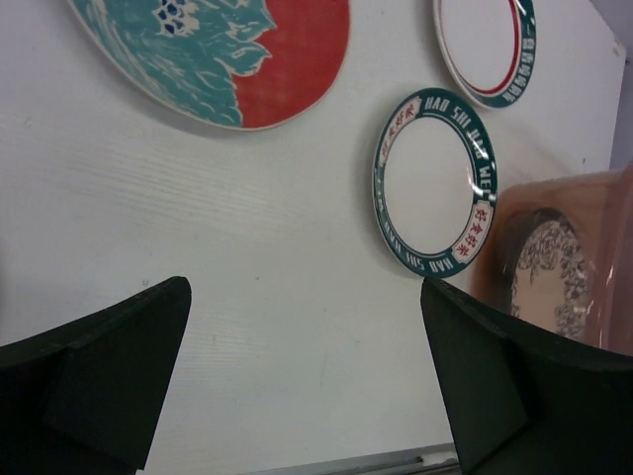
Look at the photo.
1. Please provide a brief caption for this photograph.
Decorated plates on a white table
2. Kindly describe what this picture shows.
The picture shows a large teal and red floral plate, two small plates with lettered green rims and a pinkish container on a white surface, with two black gripper fingers in the foreground.
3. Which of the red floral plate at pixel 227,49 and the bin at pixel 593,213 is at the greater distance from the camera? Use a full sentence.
Comparing the red floral plate at pixel 227,49 with the bin at pixel 593,213, the object at greater depth is the bin.
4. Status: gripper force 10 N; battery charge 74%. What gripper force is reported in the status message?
The reported gripper force is 10 N.
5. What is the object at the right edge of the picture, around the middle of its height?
It is a pinkish-brown, partly see-through container with a round, patterned item visible within it.
